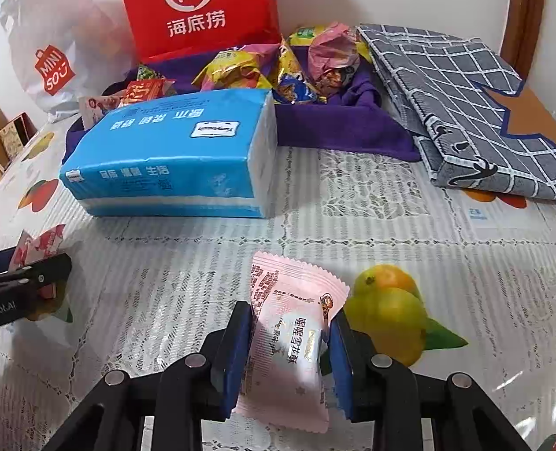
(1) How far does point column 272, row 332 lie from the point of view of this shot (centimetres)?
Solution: Around 10.2cm.
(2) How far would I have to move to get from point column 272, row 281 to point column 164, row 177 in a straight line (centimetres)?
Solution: Approximately 8.9cm.
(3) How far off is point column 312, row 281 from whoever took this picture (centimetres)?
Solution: The camera is 11.6cm from point column 312, row 281.
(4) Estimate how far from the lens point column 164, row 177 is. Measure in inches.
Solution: It's 5.9in away.
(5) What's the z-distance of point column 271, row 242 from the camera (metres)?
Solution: Close to 0.166m.
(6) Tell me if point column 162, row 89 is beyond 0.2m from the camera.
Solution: Yep.
